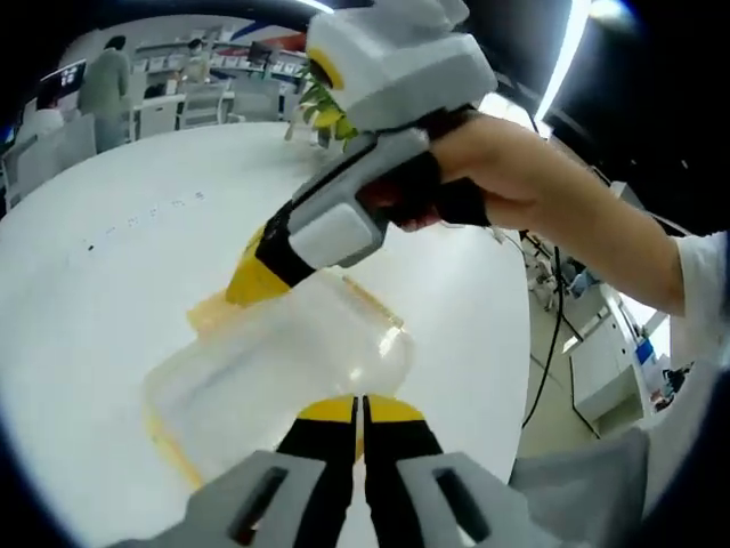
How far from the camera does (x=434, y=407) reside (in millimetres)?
218

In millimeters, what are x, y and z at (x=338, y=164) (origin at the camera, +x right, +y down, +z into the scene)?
(-13, -68, 126)

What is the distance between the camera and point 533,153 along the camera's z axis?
0.070 metres

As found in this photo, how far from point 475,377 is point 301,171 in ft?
1.777

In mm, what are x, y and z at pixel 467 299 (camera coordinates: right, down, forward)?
(179, 28, 376)

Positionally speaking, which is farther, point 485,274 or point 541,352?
point 541,352

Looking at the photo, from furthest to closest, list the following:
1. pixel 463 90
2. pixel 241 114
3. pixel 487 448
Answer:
pixel 241 114, pixel 487 448, pixel 463 90

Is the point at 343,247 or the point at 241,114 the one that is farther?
the point at 241,114

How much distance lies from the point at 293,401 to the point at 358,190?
0.572 feet

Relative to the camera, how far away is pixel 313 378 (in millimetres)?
202

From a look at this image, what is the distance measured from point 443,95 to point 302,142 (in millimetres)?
822

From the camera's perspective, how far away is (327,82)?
82 millimetres

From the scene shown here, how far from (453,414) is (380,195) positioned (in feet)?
0.773

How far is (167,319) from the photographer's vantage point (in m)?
0.178

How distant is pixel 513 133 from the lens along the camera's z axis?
7.0cm

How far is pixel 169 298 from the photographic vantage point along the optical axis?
0.193 meters

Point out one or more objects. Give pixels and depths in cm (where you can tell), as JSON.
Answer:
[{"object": "white table", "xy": [103, 285]}, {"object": "yellow latch", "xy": [208, 312]}, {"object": "clear plastic container", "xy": [275, 368]}, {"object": "potted plant", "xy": [325, 112], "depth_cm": 39.6}]

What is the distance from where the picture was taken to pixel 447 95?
6.2 cm
